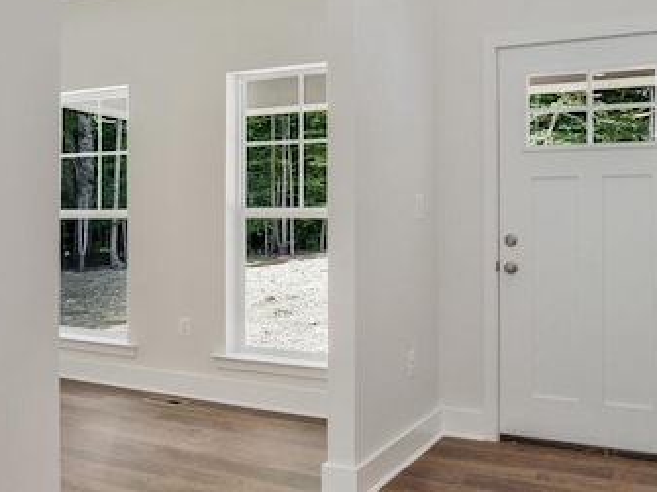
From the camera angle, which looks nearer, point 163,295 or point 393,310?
point 393,310

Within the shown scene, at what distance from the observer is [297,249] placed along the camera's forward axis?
432 cm

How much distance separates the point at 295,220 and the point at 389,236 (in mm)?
1365

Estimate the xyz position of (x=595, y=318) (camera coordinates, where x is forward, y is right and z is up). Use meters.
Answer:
(3.24, 1.31, -0.35)

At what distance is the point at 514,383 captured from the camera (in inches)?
135

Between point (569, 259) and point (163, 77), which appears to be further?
point (163, 77)

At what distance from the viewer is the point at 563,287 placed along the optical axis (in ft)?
10.9

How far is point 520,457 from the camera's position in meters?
3.18

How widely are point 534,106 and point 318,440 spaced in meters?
2.04

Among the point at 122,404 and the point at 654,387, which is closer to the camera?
the point at 654,387

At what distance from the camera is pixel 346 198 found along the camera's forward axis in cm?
272

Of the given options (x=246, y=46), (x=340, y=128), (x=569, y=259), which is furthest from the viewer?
(x=246, y=46)

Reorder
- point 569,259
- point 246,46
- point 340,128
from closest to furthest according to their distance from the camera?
point 340,128, point 569,259, point 246,46

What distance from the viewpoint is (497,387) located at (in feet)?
11.4

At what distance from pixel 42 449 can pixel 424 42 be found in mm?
2650

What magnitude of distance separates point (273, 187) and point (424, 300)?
1413 millimetres

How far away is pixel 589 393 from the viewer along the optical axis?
3.26m

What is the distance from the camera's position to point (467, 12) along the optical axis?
351cm

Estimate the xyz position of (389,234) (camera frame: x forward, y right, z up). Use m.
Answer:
(3.03, 0.28, 0.05)

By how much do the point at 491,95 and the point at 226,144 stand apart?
1.76 meters

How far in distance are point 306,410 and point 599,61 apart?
2.52 m

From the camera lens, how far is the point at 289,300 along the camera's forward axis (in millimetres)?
4359

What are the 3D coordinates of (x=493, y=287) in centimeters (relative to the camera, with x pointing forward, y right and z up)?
(347, 86, -21)
